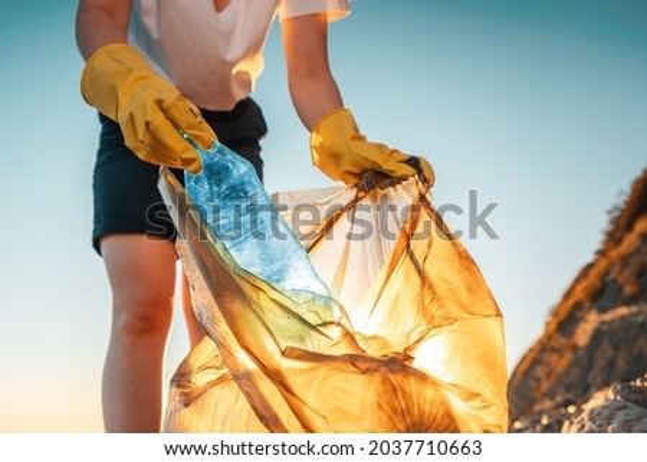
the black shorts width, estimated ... 31 centimeters
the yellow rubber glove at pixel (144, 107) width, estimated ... 11 centimeters
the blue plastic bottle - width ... 10 centimeters
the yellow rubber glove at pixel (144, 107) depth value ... 245 centimeters
